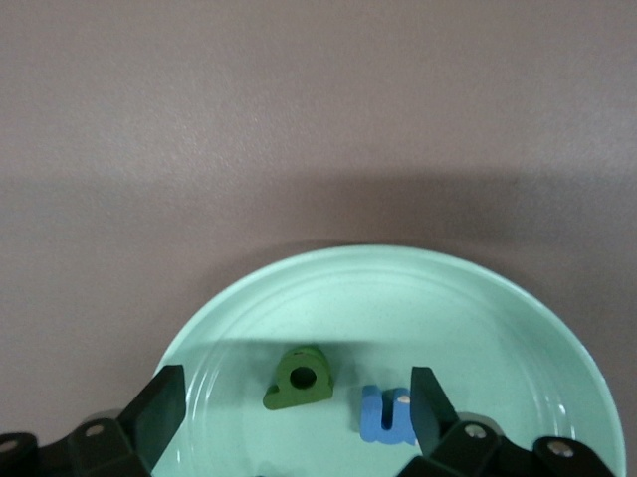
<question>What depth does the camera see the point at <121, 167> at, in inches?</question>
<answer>6.8 inches</answer>
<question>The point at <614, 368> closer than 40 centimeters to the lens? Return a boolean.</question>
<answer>true</answer>
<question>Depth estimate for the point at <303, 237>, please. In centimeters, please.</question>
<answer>17.2 centimeters</answer>
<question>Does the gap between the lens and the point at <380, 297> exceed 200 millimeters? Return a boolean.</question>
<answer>false</answer>
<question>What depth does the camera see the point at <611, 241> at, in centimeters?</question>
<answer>16.4 centimeters</answer>
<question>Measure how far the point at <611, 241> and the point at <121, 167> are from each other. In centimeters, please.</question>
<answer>21.7 centimeters</answer>
